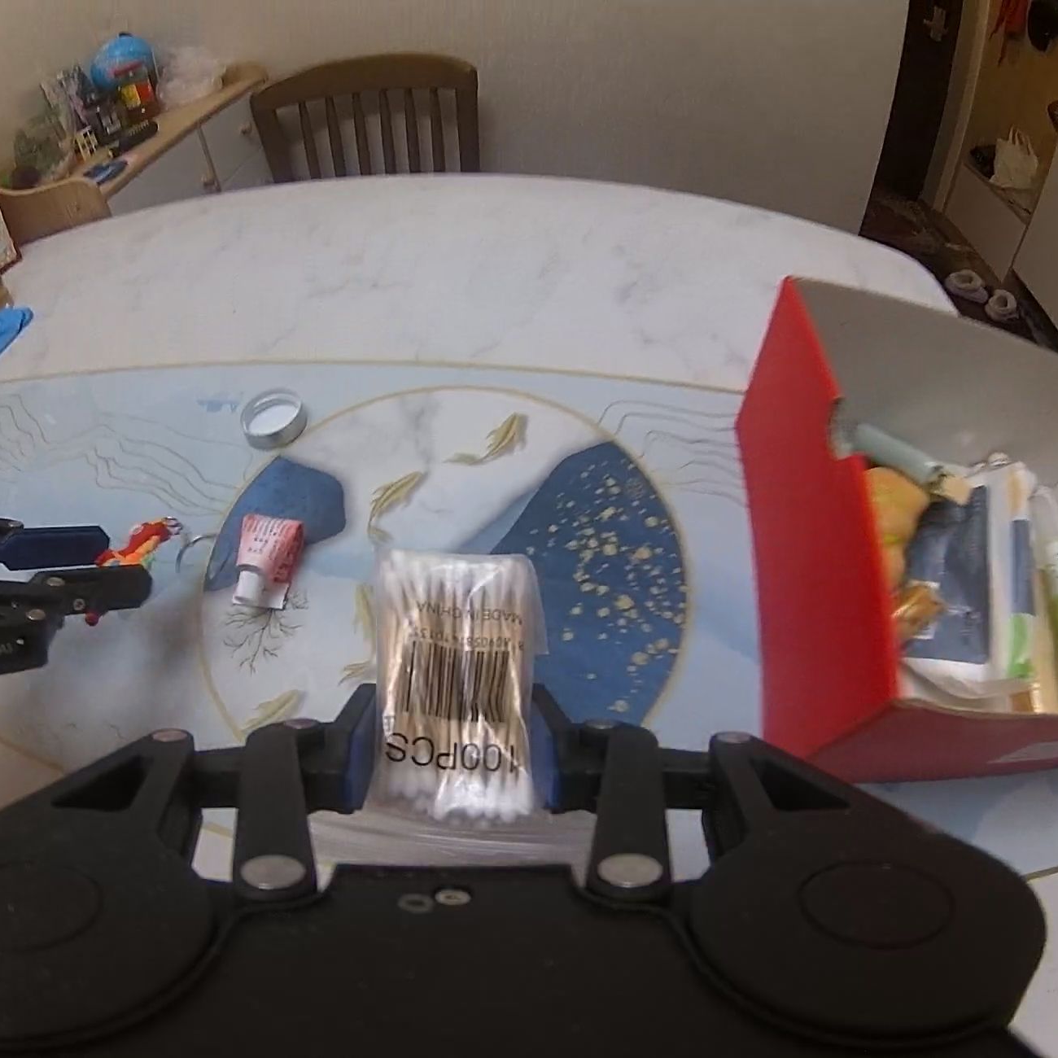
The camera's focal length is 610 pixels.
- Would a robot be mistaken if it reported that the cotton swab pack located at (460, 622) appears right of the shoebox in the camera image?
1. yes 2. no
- 1.
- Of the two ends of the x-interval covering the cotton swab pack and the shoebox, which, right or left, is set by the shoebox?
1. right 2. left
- 1.
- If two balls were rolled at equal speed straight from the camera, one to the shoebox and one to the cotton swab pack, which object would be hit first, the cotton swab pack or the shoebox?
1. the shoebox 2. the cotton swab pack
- 2.
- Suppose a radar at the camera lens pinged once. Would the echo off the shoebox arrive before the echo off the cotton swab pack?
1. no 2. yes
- 1.
